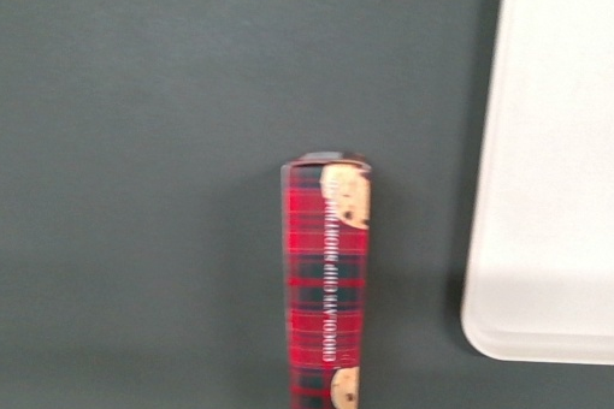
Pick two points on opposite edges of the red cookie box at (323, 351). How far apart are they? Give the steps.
Actual size ≈ 3.8 cm
Edges: (288, 351), (360, 351)
Apparent size = 360 - 288 = 72 px
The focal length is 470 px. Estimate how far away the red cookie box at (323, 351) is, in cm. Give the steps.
Depth = focal length × actual size / apparent size = 470 × 3.8 / 72 = 24.8 cm
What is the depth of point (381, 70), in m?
0.286
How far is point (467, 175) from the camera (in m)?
0.301
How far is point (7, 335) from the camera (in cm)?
34.9
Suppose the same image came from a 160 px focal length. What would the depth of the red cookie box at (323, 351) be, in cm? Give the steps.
Depth = focal length × actual size / apparent size = 160 × 3.8 / 72 = 8.4 cm
